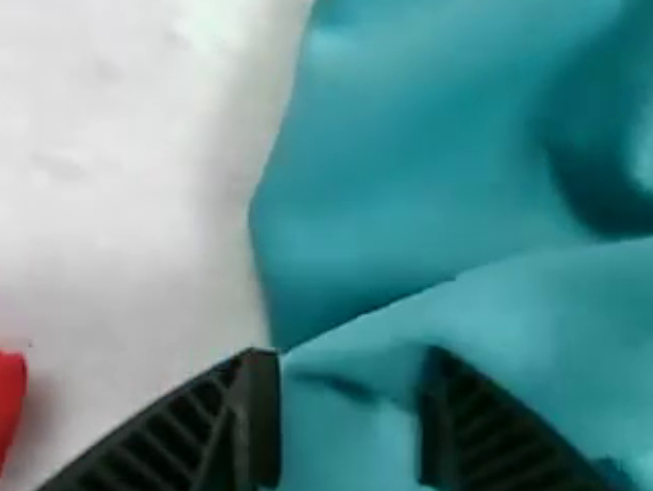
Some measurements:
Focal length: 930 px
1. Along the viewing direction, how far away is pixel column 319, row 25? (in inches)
Roughly 6.1 inches.
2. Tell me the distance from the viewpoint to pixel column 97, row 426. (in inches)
7.6 inches.
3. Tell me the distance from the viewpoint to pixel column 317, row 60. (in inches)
I'd say 6.0 inches.
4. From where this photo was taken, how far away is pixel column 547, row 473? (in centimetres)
10.1 centimetres or so.
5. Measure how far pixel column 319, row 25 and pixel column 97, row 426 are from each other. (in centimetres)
My estimate is 9.6 centimetres.
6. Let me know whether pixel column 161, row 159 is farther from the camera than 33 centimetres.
No.
